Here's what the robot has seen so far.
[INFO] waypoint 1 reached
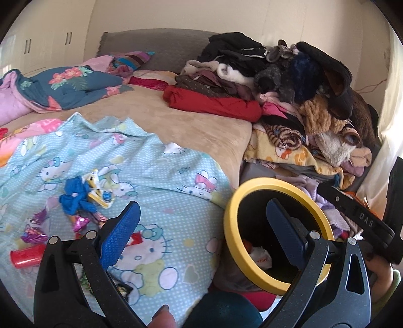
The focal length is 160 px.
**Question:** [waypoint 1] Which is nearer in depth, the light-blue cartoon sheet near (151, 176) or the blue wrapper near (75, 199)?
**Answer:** blue wrapper

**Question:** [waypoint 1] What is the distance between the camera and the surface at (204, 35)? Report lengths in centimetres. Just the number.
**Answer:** 112.7

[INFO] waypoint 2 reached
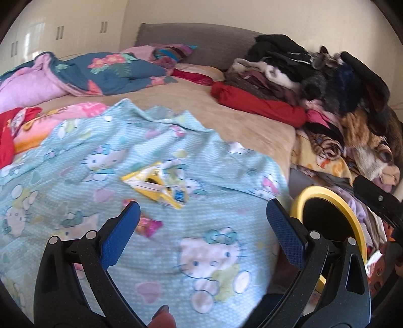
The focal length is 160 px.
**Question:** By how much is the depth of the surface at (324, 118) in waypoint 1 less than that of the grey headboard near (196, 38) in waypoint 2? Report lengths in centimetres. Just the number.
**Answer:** 65.0

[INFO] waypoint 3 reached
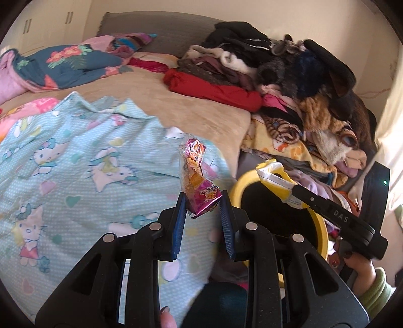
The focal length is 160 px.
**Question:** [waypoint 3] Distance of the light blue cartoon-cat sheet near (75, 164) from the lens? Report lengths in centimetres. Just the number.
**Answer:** 22.0

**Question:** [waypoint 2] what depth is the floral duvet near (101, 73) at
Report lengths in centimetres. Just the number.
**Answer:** 55.9

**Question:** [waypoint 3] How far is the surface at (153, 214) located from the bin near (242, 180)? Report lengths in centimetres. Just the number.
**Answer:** 17.1

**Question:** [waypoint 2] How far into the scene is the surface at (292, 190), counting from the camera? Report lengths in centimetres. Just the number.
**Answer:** 73.9

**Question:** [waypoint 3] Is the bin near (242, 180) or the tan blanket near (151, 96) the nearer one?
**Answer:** bin

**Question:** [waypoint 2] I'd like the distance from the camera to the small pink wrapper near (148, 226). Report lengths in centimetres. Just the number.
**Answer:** 19.4

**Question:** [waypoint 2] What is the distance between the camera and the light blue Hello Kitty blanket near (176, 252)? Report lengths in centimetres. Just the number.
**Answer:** 17.3

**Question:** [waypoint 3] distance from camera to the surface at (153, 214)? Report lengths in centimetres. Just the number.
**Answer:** 21.3

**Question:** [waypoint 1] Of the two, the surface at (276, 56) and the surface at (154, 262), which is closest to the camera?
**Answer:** surface at (154, 262)

